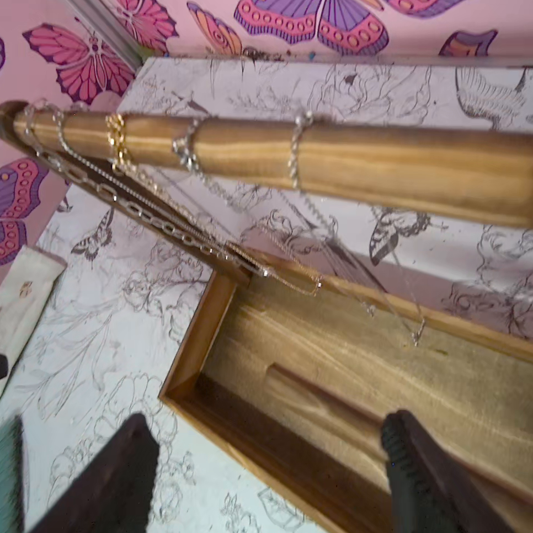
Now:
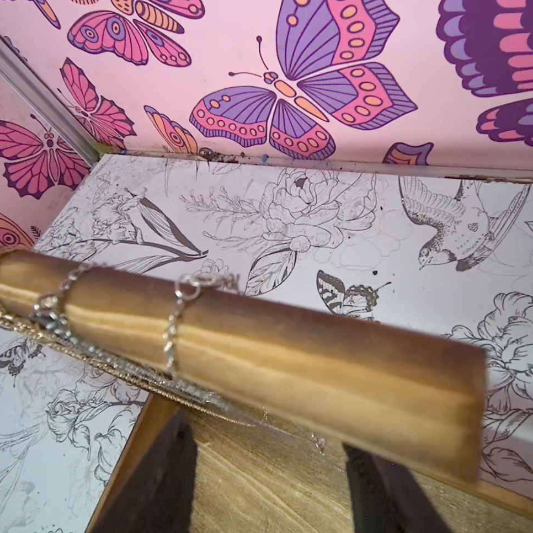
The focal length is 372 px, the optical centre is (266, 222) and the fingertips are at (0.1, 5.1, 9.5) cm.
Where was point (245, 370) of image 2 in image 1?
[358, 168]
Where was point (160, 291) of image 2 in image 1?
[276, 124]
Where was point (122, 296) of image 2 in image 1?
[243, 131]
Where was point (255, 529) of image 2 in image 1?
[307, 376]
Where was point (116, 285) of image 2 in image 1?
[236, 125]
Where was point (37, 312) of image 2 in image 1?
[174, 149]
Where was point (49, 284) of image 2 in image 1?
[176, 130]
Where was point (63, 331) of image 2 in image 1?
[193, 165]
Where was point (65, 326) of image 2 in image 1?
[195, 161]
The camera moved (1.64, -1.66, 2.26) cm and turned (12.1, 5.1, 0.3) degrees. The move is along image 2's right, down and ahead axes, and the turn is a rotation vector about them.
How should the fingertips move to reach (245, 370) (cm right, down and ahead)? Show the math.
In image 1: (358, 168)
Lens distortion: small, but non-square pixels can throw off triangulation
Estimated depth ≈ 6.2 cm
Right of the camera ≈ -0.4 cm
Down from the camera ≈ 2.3 cm
Offset = (right, down, depth) − fingertips = (-0.4, 2.3, 6.2) − (0.1, 5.1, 9.5) = (-0.5, -2.8, -3.3) cm
Is that point where the fingertips would close? no
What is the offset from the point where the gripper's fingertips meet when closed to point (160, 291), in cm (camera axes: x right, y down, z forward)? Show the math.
In image 1: (276, 124)
Lens distortion: small, but non-square pixels can throw off triangulation
Estimated depth ≈ 7.7 cm
Right of the camera = (x − centre x) × depth / focal length = (160 − 266) × 7.7 / 372 = -2.2 cm
Down from the camera = (y − centre y) × depth / focal length = (291 − 222) × 7.7 / 372 = 1.4 cm
Offset = (right, down, depth) − fingertips = (-2.2, 1.4, 7.7) − (0.1, 5.1, 9.5) = (-2.3, -3.7, -1.8) cm
Is that point where the fingertips would close? no
